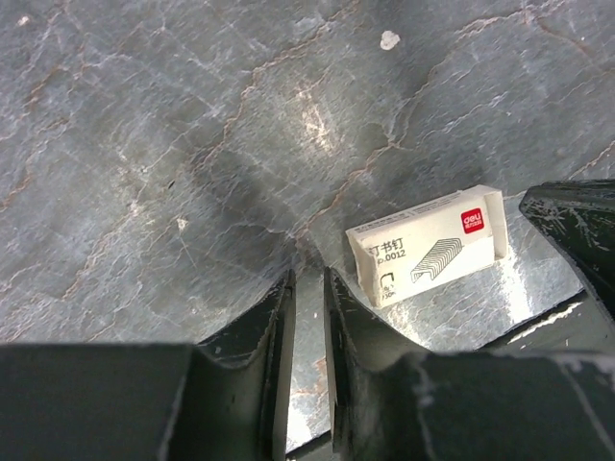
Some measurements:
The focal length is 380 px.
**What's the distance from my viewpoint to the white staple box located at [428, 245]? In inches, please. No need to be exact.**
6in

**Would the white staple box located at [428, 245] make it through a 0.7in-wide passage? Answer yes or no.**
no

